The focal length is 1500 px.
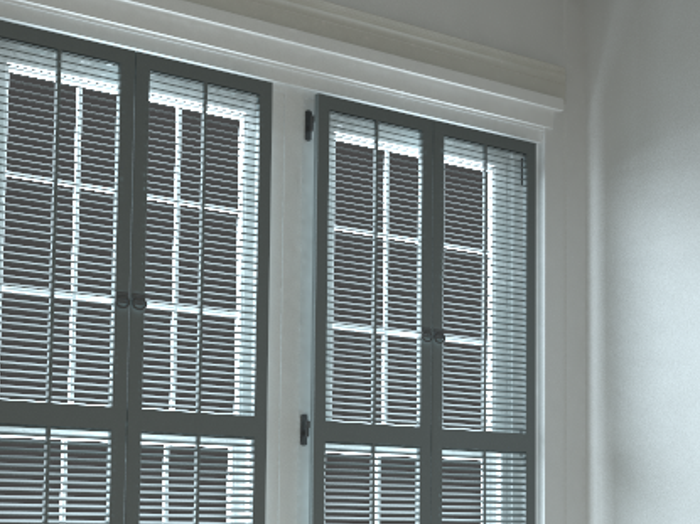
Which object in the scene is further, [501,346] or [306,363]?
[501,346]

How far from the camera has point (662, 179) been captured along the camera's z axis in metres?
4.80

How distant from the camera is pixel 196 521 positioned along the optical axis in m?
4.03

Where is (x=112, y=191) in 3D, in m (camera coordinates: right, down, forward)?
(-0.62, -0.18, 4.03)

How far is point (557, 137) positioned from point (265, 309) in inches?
53.1

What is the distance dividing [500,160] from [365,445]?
1.13m

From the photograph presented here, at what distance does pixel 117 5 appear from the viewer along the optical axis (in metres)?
4.14

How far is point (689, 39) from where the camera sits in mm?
4779

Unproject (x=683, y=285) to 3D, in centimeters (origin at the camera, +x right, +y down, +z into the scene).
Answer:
(105, 7, 466)

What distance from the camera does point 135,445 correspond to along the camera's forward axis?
3958mm

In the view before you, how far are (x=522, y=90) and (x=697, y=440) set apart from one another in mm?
1286

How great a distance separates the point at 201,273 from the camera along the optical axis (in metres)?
4.15

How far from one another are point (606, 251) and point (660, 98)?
0.53 m

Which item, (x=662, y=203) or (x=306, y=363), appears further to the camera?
(x=662, y=203)

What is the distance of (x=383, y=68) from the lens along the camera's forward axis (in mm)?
4638

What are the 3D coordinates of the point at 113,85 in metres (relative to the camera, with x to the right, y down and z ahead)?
(-0.63, -0.47, 4.16)

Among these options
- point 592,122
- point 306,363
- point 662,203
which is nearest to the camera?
point 306,363

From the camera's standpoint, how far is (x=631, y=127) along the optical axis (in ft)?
16.2

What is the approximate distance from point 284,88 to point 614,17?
1274 mm

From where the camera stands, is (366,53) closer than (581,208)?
Yes

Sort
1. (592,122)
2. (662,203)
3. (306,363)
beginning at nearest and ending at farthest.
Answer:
(306,363)
(662,203)
(592,122)

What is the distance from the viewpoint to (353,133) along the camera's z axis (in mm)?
4609

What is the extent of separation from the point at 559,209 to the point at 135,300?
1.63 m
